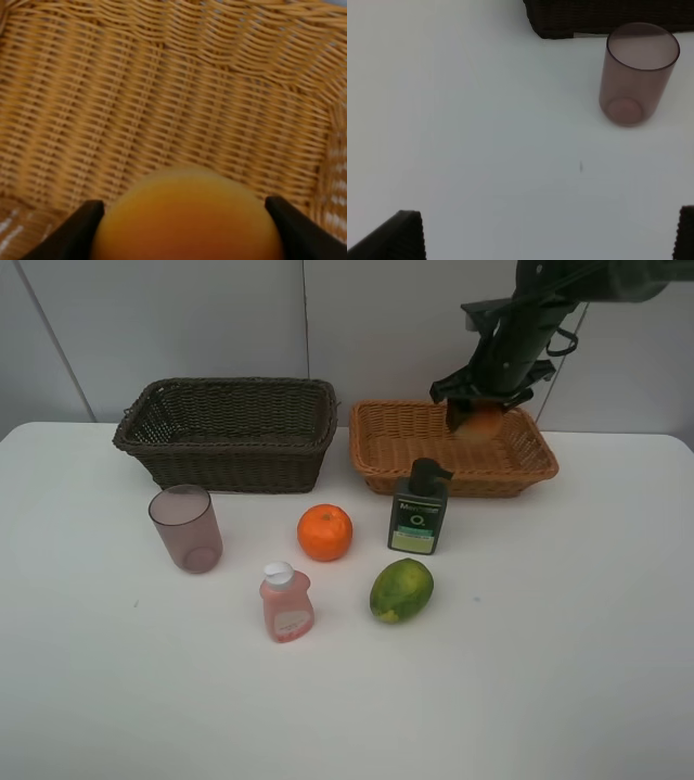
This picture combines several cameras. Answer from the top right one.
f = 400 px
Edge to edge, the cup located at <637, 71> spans seven centimetres.
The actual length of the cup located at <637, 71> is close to eleven centimetres.
